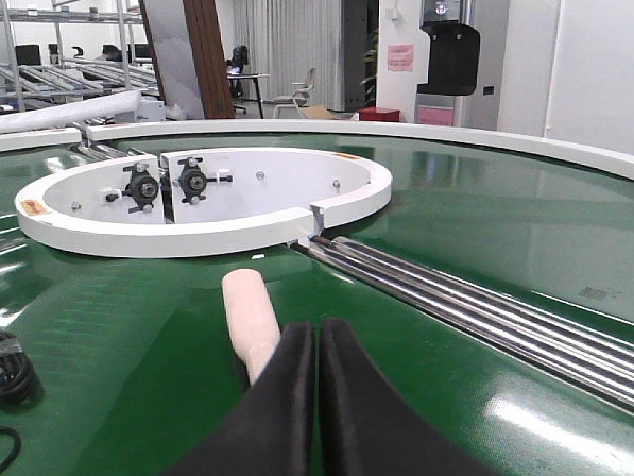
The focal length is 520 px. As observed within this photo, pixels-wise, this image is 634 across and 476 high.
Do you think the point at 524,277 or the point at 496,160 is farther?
the point at 496,160

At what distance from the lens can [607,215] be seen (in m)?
0.838

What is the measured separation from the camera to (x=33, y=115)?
6.028ft

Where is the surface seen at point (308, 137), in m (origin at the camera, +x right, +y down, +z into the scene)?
(-0.026, -0.312, 1.626)

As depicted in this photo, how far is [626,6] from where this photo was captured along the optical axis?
2957mm

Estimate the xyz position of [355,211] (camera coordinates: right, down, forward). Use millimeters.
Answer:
(58, -39, 795)

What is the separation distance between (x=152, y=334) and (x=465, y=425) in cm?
29.3

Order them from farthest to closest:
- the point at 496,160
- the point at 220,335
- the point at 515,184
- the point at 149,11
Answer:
the point at 149,11 > the point at 496,160 > the point at 515,184 > the point at 220,335

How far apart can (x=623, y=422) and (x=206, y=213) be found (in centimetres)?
97.1

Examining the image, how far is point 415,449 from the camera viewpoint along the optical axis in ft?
0.241

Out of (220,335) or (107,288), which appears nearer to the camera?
(220,335)

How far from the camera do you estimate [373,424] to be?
79 millimetres

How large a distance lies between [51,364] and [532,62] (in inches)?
141.43

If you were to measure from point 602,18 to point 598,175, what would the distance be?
99.66 inches

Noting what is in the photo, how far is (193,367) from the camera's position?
45.4cm

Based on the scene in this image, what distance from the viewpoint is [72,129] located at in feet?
4.939

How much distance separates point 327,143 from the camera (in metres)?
1.509

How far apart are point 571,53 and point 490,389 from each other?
338.6cm

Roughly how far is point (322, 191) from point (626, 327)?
0.731m

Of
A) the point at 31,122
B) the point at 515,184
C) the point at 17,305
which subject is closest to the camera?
the point at 17,305

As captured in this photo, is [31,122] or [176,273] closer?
[176,273]

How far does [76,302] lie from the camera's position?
22.29 inches

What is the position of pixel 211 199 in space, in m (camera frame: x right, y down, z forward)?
(-0.242, -0.089, 1.205)
